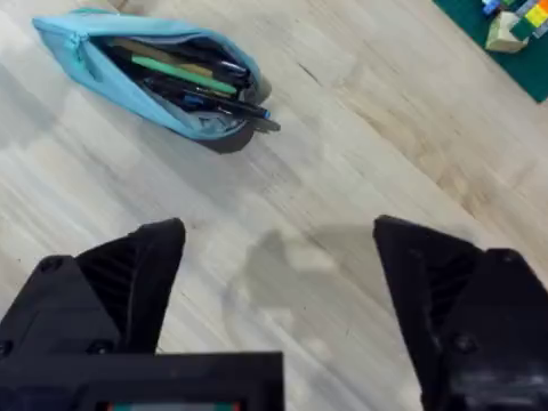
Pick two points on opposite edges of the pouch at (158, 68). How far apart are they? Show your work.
True size ≈ 9.5 cm
Opposite edges: (137, 114), (181, 21)
Size in pixels = √((181 − 137)² + (114 − 21)²) = 103 px
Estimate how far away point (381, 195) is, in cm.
44.9
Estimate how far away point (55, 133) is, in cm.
47.5
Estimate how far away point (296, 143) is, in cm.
45.7
